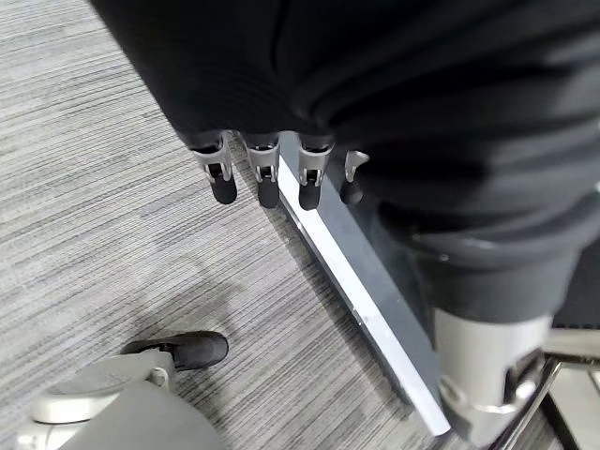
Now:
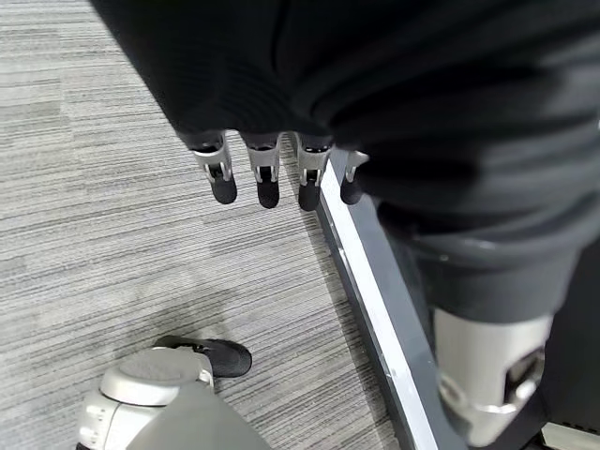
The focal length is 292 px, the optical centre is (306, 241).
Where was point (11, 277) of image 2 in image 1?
out of view
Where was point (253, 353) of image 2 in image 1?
[228, 336]
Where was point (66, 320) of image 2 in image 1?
[14, 354]
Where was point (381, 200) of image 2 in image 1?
on the gripper
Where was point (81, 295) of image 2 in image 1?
[23, 325]
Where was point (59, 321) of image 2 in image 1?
[7, 356]
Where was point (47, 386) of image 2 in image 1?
[17, 423]
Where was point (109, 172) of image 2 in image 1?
[14, 186]
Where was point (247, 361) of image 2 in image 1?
[222, 345]
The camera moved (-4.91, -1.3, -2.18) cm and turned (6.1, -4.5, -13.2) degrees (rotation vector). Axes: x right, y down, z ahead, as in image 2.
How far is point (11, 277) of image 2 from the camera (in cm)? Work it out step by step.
Same point in image 1: out of view, so can't triangulate
Estimated depth ≈ 49.5 cm
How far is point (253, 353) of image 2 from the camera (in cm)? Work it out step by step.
Same point in image 1: (228, 336)
Lens distortion: small
Without the rotation = (228, 336) rotated by (-6.1, 4.5, 13.2) degrees = (226, 351)
Disparity in x = 226 - 253 = -27 px
Pixels from centre = 226 - 306 = -80 px
Depth = (focal length · move right - pixels from centre · move ahead) / disparity = (292 · (-4.91) - (-80) · (-2.18)) / (-27) = (-1433.72 - 174.4) / (-27) = -1608.12 / (-27) = 59.6 cm
